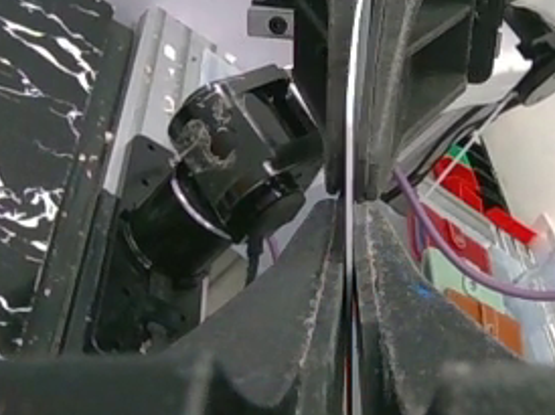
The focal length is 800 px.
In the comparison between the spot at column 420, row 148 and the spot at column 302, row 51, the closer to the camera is the spot at column 302, row 51.
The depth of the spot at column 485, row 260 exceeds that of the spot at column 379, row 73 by 66 cm.
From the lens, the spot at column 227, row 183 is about 45 cm away.
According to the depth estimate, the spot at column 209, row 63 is 75 cm from the camera.
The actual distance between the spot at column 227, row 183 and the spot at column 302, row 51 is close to 22 cm.
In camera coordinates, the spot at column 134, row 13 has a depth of 72 cm.
